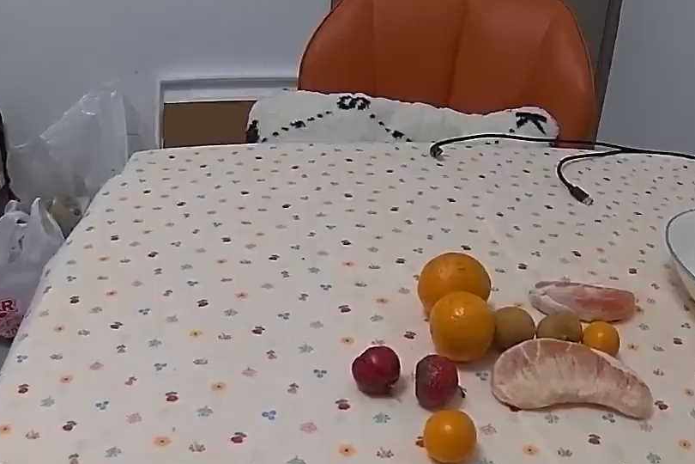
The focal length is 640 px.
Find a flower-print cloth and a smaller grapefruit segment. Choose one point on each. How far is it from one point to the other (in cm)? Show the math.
Flower-print cloth: pixel (273, 268), depth ≈ 43.0 cm
Smaller grapefruit segment: pixel (583, 302), depth ≈ 40.3 cm
Difference in the image plane ≈ 20.8 cm
Depth difference = 43.0 − 40.3 = 2.7 cm
Distance = √(difference in the image plane² + depth difference²) = √(20.8² + 2.7²) = 21.0 cm
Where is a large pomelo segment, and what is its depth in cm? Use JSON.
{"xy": [571, 390], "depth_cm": 33.6}
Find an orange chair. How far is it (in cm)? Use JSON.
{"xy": [449, 49], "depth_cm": 101.4}
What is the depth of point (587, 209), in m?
0.571
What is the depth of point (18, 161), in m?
1.436
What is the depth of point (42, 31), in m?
1.461
